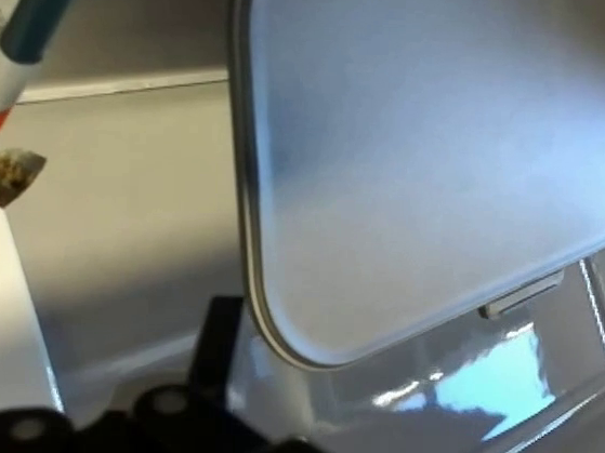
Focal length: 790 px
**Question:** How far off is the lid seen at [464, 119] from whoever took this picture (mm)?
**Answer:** 224 millimetres

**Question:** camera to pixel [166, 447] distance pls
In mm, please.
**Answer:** 105 millimetres

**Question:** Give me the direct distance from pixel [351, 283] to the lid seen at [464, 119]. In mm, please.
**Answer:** 62 millimetres

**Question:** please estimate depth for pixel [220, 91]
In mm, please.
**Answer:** 337 millimetres

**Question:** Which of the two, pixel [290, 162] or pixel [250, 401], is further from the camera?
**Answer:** pixel [250, 401]

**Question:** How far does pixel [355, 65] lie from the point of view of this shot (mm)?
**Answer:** 191 millimetres

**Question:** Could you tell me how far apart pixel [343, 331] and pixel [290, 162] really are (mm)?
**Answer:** 46 millimetres

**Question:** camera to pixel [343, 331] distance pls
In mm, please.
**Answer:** 197 millimetres

